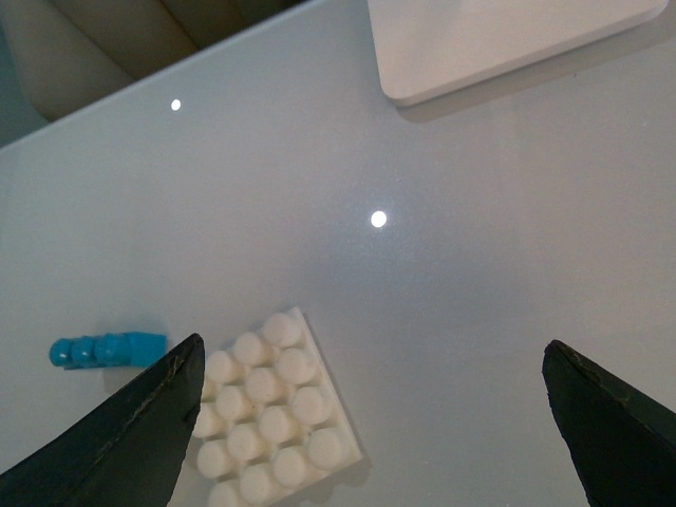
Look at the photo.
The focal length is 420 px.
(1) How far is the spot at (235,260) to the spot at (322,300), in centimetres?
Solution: That's roughly 10.8 centimetres.
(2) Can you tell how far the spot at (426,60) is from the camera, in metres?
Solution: Around 0.372 metres.
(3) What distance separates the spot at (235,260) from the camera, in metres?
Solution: The camera is 0.412 metres from the spot at (235,260).
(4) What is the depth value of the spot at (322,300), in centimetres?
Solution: Maybe 36.0 centimetres.
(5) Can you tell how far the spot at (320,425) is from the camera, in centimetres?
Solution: The spot at (320,425) sits about 31.0 centimetres away.
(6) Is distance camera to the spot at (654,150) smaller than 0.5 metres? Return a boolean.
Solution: true
